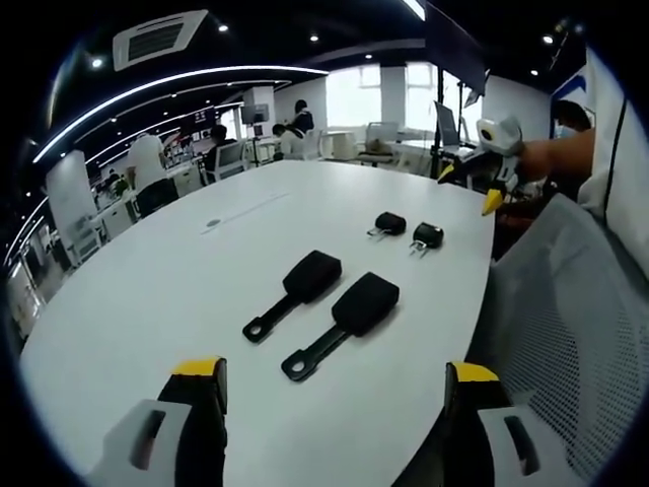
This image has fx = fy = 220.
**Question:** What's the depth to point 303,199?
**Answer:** 0.555 m

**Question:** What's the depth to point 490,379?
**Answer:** 0.066 m

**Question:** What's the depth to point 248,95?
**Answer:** 4.203 m

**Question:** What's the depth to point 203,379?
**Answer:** 0.070 m

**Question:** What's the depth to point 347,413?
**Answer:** 0.156 m

